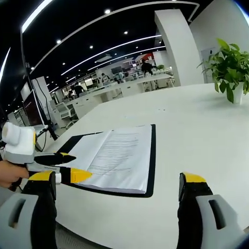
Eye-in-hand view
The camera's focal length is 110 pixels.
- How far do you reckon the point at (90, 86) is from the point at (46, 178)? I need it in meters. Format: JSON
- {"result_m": 5.981}
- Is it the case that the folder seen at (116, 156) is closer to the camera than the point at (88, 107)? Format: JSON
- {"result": true}
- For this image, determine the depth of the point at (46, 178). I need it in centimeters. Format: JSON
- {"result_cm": 10.1}
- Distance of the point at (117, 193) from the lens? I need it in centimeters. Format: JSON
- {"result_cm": 22.1}
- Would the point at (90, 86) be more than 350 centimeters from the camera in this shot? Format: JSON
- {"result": true}
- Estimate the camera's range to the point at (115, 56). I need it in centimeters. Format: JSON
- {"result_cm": 552.8}
